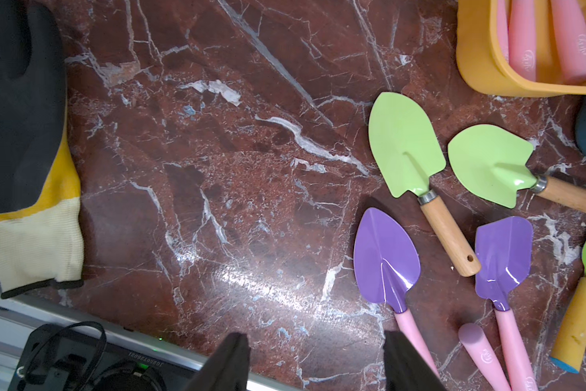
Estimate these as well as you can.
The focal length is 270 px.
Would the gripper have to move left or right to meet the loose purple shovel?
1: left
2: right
2
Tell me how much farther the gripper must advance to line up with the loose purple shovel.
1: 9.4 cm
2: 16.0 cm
2
